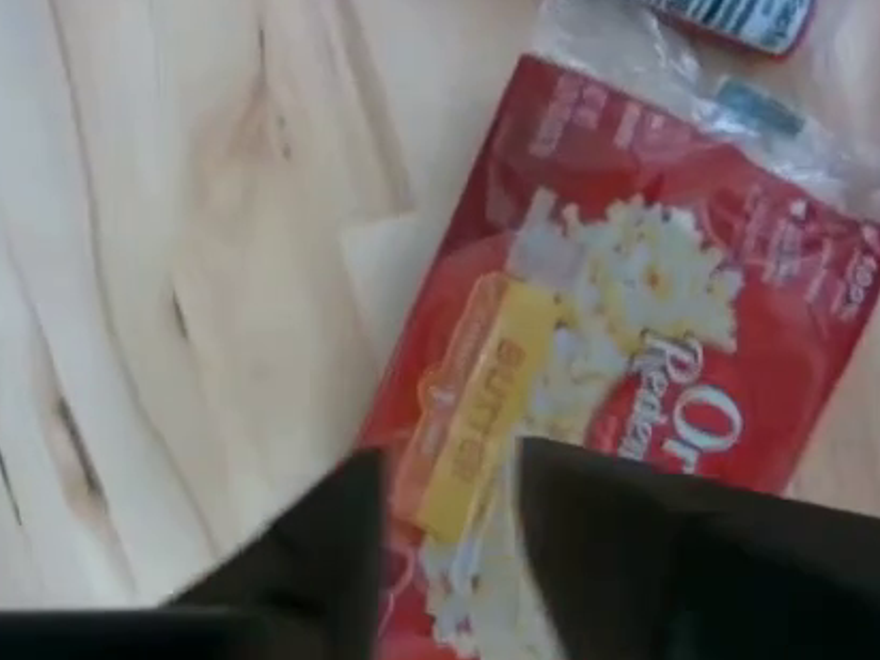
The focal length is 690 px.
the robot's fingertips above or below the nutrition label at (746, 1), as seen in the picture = Below
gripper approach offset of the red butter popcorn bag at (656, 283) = 7 centimeters
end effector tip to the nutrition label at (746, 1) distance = 16 centimeters
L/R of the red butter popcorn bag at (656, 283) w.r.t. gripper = Right
